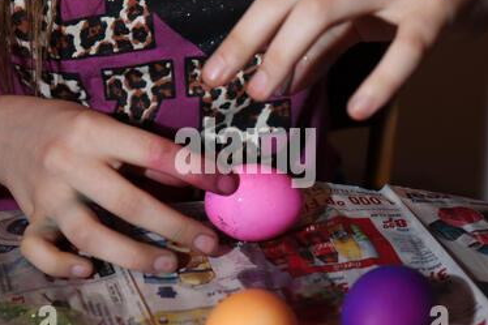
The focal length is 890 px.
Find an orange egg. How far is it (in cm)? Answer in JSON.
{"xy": [251, 324], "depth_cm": 40.9}
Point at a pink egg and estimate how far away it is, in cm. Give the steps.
Pixel: (256, 205)
Opposite edges: (208, 216), (302, 195)
Span in the image = sqrt((302 - 208)^2 + (216 - 195)^2) = 96 px
Actual span: about 5.3 cm
Depth = focal length * actual span / span in the image = 890 * 5.3 / 96 = 49.1 cm
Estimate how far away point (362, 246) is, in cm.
49.6
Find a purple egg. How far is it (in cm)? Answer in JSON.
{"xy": [386, 309], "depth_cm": 41.9}
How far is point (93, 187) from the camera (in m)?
0.448
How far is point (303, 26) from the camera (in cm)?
40.6
